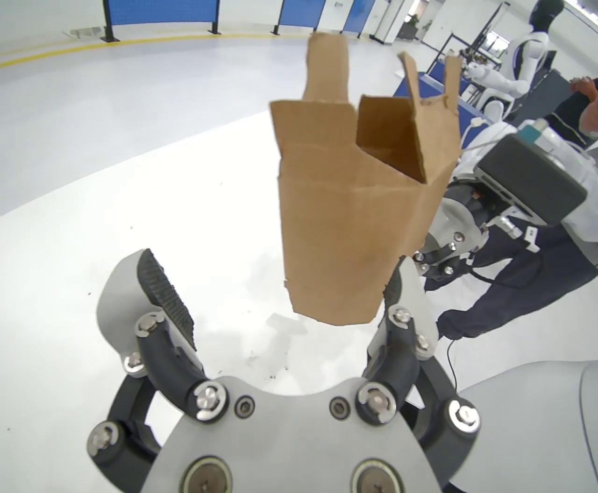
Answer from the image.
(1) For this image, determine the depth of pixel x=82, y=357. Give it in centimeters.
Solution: Close to 23.2 cm.
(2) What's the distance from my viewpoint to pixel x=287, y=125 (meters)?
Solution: Looks like 0.096 m.
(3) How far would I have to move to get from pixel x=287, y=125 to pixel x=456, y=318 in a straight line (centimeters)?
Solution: 125.6 cm
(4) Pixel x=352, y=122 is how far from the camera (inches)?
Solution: Close to 3.4 in.
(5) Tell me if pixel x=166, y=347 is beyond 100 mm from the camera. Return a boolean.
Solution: false
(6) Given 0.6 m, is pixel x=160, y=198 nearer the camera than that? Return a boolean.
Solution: true
